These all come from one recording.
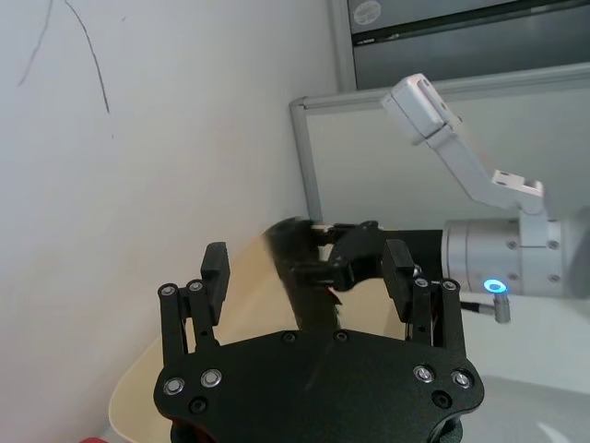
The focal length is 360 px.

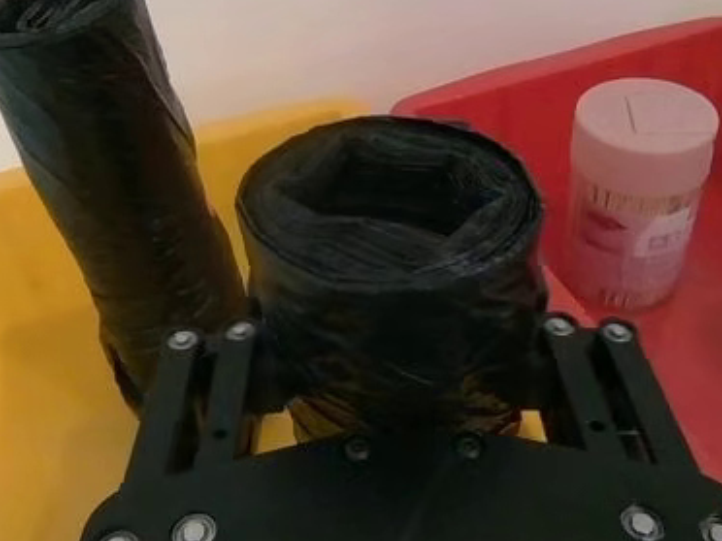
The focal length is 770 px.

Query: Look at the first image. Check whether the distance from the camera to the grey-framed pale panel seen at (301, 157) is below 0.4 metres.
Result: No
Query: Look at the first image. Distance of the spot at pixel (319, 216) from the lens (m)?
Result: 0.934 metres from the camera.
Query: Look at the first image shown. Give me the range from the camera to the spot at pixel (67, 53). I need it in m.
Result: Roughly 0.339 metres.
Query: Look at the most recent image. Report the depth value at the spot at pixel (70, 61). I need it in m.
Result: About 0.175 metres from the camera.
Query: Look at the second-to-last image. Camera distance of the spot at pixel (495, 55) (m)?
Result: 0.858 metres, roughly.
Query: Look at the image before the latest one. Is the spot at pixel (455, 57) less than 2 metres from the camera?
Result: Yes
